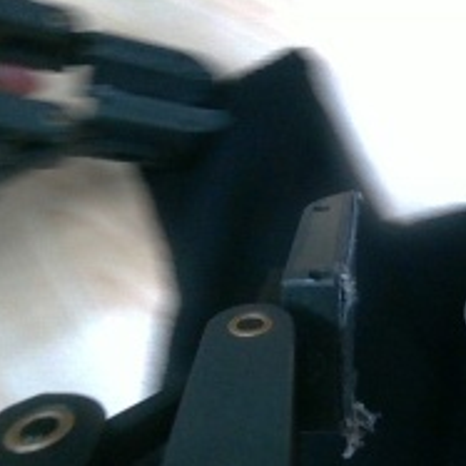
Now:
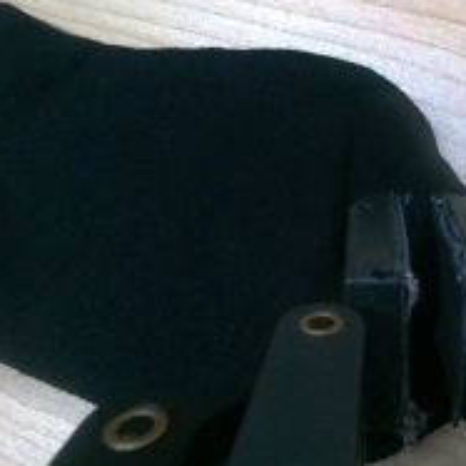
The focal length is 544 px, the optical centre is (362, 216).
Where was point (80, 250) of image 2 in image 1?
out of view
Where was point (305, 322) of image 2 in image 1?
on the gripper
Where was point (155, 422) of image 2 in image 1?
on the gripper
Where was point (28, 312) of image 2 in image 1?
out of view
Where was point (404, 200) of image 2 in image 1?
on the gripper
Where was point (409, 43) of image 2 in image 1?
out of view
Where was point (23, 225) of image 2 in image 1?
out of view
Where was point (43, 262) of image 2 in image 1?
out of view
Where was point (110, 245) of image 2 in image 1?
out of view
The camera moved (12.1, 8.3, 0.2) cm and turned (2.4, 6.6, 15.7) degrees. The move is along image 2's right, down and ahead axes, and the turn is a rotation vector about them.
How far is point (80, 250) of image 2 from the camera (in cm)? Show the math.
Same point in image 1: out of view, so can't triangulate
Estimated depth ~ 11.0 cm
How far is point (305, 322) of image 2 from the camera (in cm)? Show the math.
Same point in image 1: it moves with the camera, so can't triangulate
Estimated depth ~ 7.1 cm
